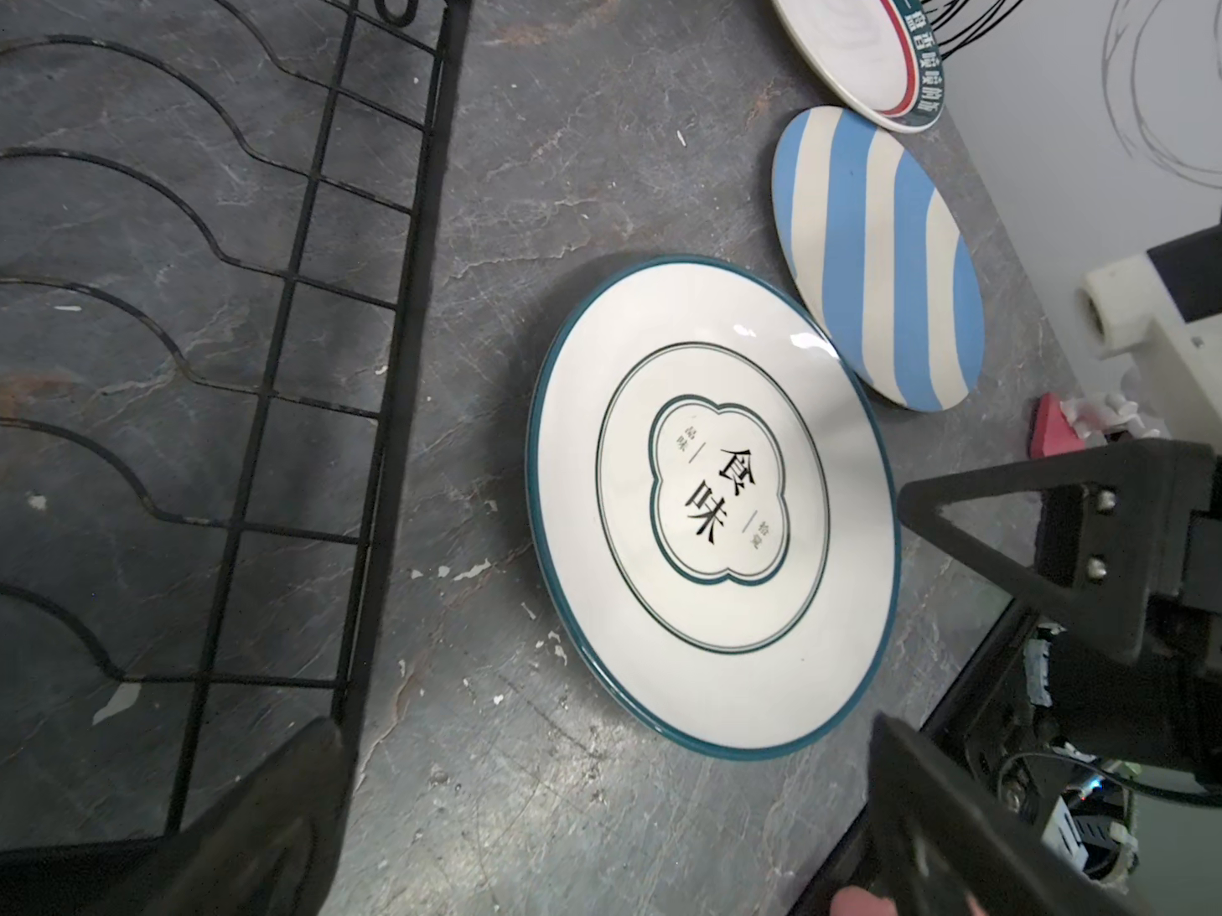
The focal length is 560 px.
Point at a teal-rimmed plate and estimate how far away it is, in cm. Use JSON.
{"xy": [706, 463], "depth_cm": 25.8}
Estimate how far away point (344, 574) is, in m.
0.181
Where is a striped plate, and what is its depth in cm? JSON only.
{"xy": [874, 247], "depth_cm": 37.6}
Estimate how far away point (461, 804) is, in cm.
18.1
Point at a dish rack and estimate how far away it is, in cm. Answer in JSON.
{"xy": [131, 121], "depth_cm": 18.1}
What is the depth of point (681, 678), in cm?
21.8
